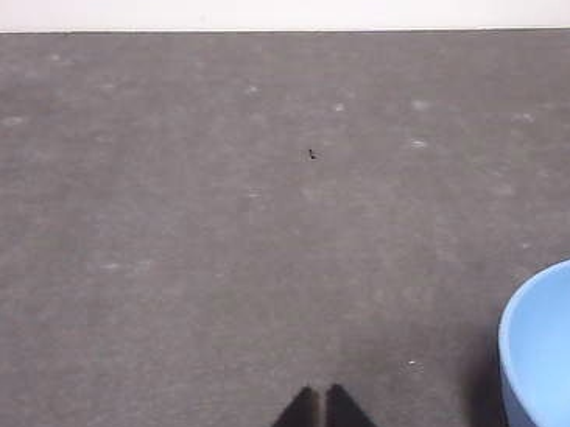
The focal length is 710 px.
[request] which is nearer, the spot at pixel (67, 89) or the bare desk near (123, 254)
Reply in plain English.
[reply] The bare desk near (123, 254), by the look of it.
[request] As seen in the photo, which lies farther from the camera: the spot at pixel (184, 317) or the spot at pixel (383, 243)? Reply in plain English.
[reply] I'd go with the spot at pixel (383, 243).
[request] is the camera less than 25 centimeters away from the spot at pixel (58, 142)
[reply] No
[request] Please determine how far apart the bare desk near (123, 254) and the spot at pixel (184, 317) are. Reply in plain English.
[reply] Around 6.4 centimeters.
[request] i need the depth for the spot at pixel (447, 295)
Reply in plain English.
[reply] I'd say 34.3 centimeters.
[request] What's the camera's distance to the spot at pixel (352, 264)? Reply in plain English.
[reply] Around 36.6 centimeters.
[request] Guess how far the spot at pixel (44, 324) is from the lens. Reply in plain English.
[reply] That's 32.5 centimeters.
